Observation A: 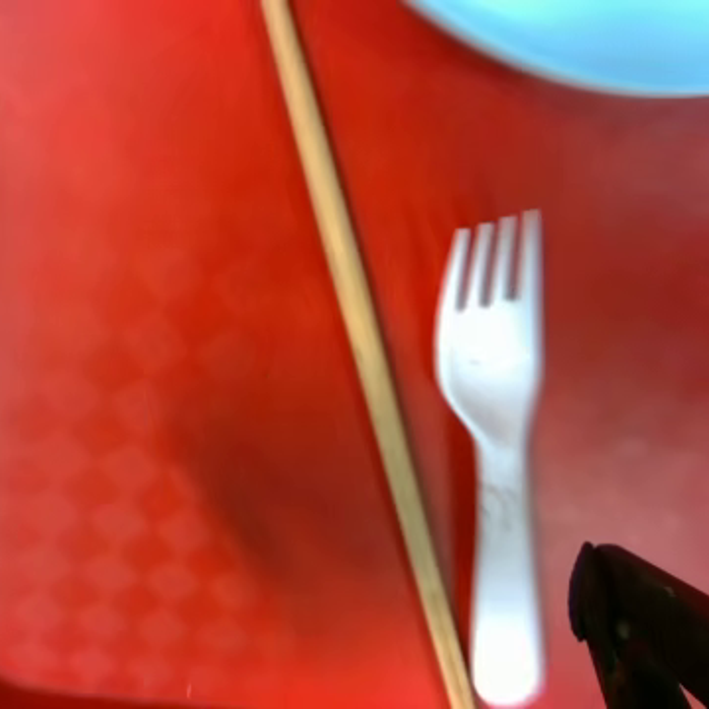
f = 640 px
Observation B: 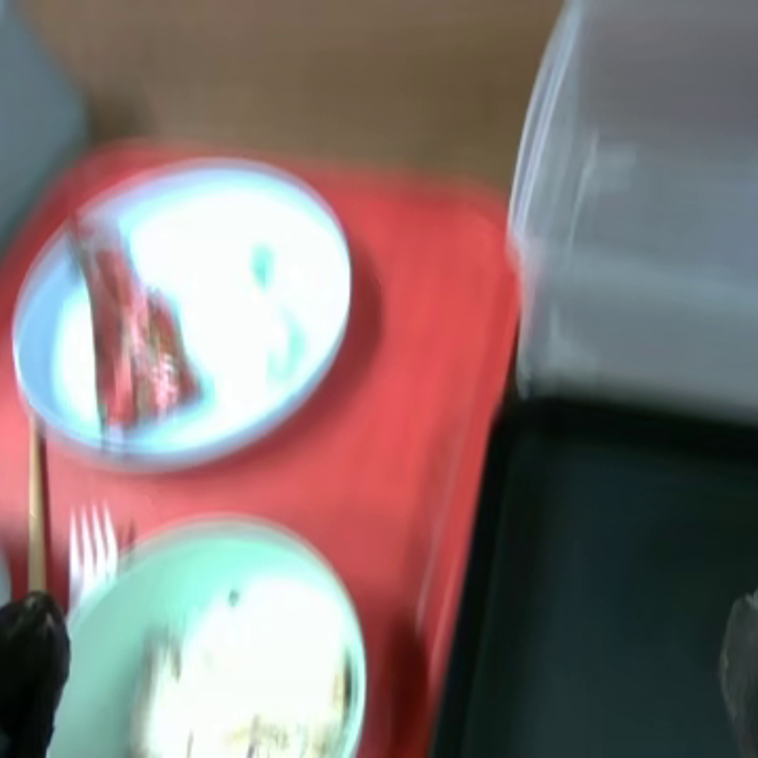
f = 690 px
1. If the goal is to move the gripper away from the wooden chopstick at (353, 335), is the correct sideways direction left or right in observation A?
left
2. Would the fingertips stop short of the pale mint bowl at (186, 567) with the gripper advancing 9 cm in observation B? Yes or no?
yes
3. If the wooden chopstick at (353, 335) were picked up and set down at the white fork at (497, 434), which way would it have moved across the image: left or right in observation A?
right
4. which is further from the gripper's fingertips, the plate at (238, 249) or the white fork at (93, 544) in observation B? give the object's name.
plate
